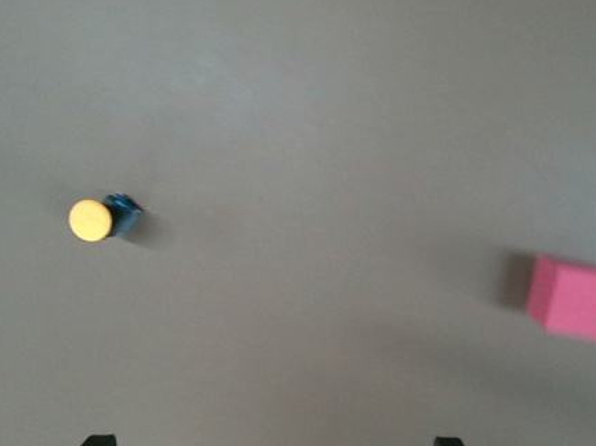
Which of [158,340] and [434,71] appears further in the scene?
[158,340]

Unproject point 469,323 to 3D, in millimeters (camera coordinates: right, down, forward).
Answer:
(177, 104, 543)

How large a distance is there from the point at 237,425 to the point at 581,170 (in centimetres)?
44.7

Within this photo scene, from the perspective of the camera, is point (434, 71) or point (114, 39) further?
point (114, 39)

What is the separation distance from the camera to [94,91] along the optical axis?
1.847ft

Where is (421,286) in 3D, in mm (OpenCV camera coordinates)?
(126, 66, 545)

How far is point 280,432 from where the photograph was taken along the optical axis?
58.1 centimetres

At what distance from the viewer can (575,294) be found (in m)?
0.470

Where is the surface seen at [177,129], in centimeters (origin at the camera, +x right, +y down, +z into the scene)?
(-12.2, -9.5, 55.7)

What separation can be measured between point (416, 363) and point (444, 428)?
0.263 ft

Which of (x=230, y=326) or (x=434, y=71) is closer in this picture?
(x=434, y=71)

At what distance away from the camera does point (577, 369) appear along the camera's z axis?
0.534 meters

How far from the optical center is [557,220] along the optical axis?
521 millimetres

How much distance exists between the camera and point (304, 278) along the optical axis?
0.558m

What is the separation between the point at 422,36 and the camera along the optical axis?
518 millimetres

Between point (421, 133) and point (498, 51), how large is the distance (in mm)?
102

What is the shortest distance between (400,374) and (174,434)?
0.265 meters

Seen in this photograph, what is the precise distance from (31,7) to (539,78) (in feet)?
1.660

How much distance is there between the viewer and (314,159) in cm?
54.4

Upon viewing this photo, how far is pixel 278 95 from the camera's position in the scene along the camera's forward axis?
0.541 m

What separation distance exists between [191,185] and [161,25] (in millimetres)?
159
